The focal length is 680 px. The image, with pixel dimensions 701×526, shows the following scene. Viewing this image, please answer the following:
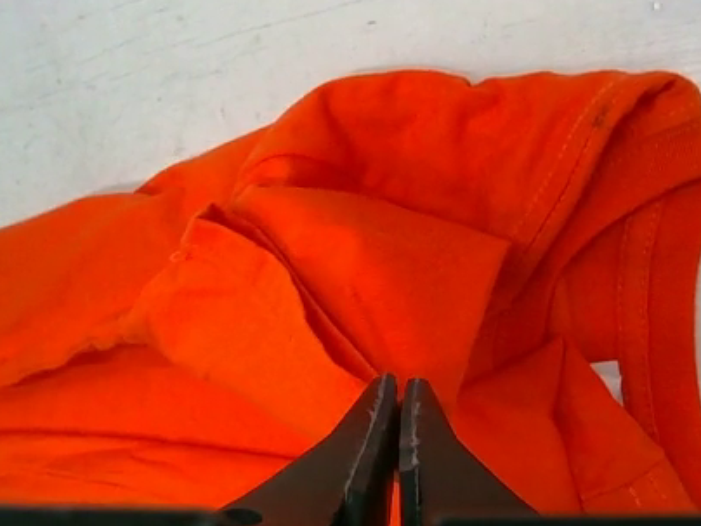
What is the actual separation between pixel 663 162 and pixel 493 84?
0.068 meters

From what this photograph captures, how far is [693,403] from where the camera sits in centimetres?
22.2

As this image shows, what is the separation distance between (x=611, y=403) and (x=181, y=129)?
22.9 cm

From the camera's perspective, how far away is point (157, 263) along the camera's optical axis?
1.074 feet

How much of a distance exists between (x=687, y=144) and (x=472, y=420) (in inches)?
4.53

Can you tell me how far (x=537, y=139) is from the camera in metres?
0.231

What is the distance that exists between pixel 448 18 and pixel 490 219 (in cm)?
8.2

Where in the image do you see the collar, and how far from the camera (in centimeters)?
[637,259], 23.0 centimeters

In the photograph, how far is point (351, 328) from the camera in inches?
8.09

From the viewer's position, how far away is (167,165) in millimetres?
340

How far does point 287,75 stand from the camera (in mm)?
303

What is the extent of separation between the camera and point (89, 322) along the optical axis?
0.350 m

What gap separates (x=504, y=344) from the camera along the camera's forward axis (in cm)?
24.6

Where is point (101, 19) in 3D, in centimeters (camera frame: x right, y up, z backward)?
(-12.0, 11.7, -35.5)

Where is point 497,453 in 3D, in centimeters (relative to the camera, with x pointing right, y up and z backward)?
(5.0, -6.5, -22.3)

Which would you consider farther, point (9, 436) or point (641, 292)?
point (9, 436)

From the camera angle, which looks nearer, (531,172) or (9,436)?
(531,172)

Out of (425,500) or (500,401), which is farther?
(500,401)
